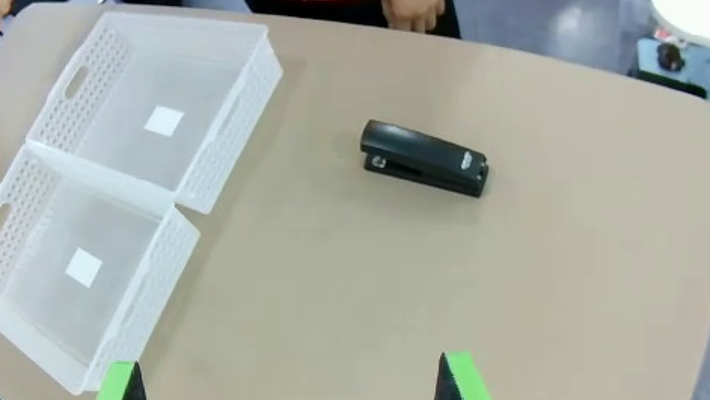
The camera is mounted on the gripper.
[request] Determine the length of the stapler at [425, 159]. Reply in plain English.
[reply] The physical length of the stapler at [425, 159] comes to roughly 0.117 m.
[request] Camera distance of the stapler at [425, 159]? Reply in plain English.
[reply] The range from the camera to the stapler at [425, 159] is 0.468 m.
